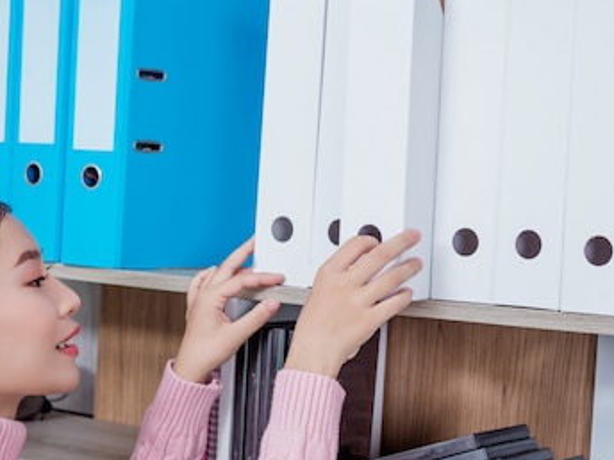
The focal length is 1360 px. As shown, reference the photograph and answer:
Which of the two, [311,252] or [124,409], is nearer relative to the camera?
[311,252]

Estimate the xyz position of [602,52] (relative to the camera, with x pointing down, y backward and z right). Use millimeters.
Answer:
(-171, -1339, 284)

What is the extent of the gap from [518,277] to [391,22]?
0.29 m

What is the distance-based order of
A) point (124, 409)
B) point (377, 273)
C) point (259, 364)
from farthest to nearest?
point (124, 409) → point (259, 364) → point (377, 273)

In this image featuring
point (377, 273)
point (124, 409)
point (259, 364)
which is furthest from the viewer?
point (124, 409)

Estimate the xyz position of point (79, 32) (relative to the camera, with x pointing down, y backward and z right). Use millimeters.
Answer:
(-238, -1644, -275)

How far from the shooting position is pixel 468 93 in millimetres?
1419

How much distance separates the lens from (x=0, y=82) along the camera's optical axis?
5.63 feet

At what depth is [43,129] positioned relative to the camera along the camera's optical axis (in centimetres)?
167

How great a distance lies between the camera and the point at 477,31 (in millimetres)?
1412

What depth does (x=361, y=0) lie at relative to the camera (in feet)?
4.63

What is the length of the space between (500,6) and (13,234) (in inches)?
23.2

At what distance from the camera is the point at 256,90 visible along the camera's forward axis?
177 centimetres

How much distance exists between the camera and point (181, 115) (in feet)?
5.49

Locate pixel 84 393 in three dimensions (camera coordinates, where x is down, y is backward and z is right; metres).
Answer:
(0.26, -2.17, -0.36)

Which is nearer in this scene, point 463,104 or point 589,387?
point 463,104

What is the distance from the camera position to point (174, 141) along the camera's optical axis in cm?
167

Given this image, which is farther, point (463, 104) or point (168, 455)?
point (168, 455)

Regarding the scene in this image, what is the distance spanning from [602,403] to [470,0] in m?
0.54

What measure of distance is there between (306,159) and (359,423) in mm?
404

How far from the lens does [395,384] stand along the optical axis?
183 cm

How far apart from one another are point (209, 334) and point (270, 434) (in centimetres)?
25

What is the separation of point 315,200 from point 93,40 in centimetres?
35
